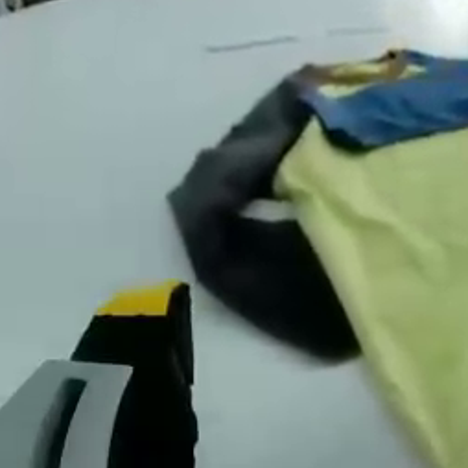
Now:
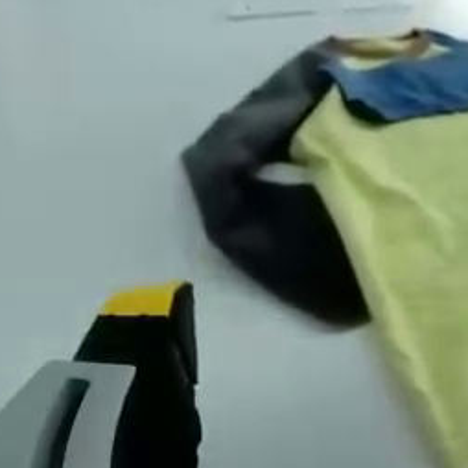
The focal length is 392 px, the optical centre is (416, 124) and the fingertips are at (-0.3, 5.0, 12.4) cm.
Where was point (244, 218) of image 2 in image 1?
[231, 258]
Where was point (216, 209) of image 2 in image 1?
[203, 250]
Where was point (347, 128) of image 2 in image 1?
[328, 159]
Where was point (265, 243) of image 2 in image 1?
[254, 282]
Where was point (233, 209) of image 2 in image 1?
[219, 249]
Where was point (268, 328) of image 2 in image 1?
[262, 365]
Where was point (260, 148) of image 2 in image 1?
[244, 185]
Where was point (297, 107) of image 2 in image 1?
[278, 141]
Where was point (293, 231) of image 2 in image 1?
[280, 268]
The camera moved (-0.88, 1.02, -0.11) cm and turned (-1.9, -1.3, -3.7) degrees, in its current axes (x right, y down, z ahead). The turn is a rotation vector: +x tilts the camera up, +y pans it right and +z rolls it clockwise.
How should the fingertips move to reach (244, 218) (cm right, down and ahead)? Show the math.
In image 1: (231, 258)
Lens distortion: too large to triangulate
Depth by eye ≈ 22.0 cm
Right of the camera ≈ -10.6 cm
Down from the camera ≈ 5.8 cm
From the fingertips = (right, down, depth) - fingertips = (-10.6, 5.8, 22.0) - (-0.3, 5.0, 12.4) = (-10.3, 0.8, 9.6) cm
Is that point where the fingertips would close? no
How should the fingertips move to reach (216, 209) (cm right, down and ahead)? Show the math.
In image 1: (203, 250)
Lens distortion: too large to triangulate
Depth by eye ≈ 22.2 cm
Right of the camera ≈ -12.7 cm
Down from the camera ≈ 5.4 cm
From the fingertips = (right, down, depth) - fingertips = (-12.7, 5.4, 22.2) - (-0.3, 5.0, 12.4) = (-12.4, 0.4, 9.8) cm
Is that point where the fingertips would close? no
